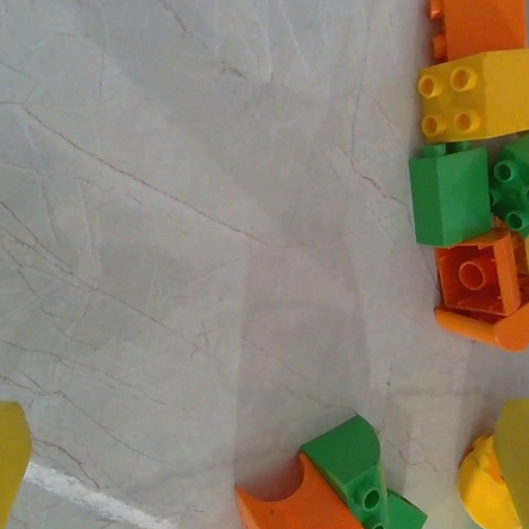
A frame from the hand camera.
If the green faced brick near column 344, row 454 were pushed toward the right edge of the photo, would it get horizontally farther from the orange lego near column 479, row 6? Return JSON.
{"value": "no"}
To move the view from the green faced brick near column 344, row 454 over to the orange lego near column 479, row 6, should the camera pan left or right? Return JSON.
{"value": "right"}
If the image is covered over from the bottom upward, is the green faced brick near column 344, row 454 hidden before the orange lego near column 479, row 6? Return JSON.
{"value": "yes"}
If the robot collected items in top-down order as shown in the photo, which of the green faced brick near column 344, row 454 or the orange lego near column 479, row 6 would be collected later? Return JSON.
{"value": "the green faced brick"}
